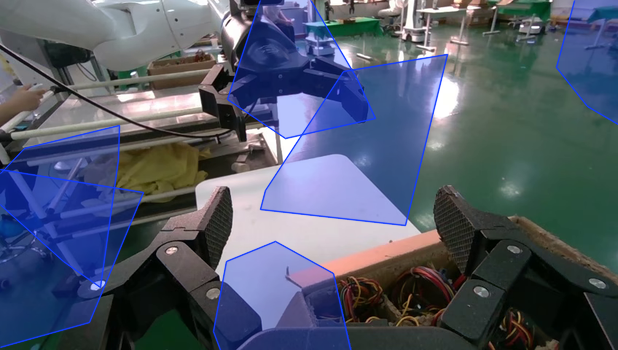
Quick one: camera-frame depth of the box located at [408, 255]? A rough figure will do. 466 mm
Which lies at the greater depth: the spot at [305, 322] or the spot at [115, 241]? the spot at [115, 241]
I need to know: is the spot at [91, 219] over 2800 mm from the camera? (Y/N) N
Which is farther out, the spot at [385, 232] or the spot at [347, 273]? the spot at [385, 232]
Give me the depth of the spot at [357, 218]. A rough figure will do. 877 mm
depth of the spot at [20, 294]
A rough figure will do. 1626 mm
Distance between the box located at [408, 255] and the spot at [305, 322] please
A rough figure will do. 186 mm
